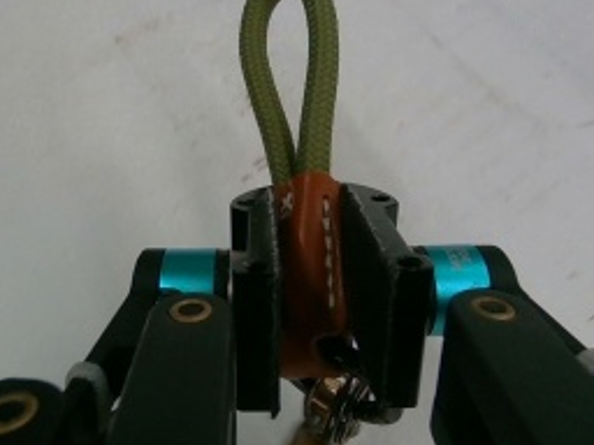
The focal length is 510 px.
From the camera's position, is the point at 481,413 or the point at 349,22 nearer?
the point at 481,413

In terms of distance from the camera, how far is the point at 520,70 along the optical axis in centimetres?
22.3

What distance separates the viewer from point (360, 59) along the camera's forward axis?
0.226 meters

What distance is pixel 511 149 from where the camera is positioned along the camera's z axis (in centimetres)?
20.5

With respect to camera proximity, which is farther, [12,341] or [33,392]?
[12,341]

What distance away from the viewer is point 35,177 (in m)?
0.196

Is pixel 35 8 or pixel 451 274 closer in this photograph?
pixel 451 274

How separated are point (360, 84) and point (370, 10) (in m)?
0.046

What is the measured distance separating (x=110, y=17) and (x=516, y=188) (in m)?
0.199

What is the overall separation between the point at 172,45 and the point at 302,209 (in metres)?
0.163

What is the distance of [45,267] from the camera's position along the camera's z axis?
18.0 centimetres

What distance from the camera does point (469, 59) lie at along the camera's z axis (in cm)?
22.6

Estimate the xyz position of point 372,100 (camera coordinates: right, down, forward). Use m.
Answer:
(0.031, -0.052, 0.215)

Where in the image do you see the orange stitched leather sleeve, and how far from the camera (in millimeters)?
[312,270], 96 millimeters

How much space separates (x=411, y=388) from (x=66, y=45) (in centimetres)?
22.4

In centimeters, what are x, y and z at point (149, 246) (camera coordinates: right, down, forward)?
(-5.5, 0.9, 18.4)

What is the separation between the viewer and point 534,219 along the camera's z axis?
0.629 feet

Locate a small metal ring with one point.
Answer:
(332,404)

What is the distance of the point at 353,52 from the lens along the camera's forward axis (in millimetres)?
227
